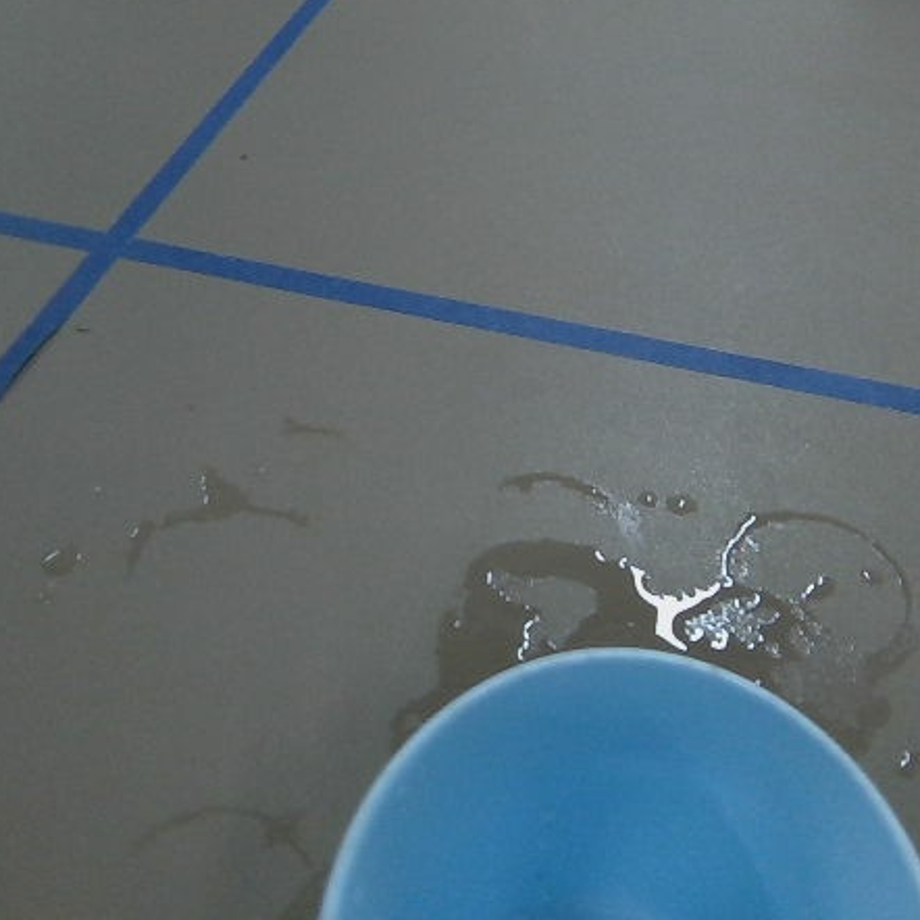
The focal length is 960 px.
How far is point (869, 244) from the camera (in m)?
0.33
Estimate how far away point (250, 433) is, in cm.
26.8
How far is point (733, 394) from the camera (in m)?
0.28
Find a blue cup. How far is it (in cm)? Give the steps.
Position in the image: (760, 804)
Endpoints: (375, 784), (871, 784)
Apparent span = 871 - 375 = 496 px
Real span ≈ 8.3 cm
Distance = focal length · real span / apparent span = 960 · 8.3 / 496 = 16.1 cm
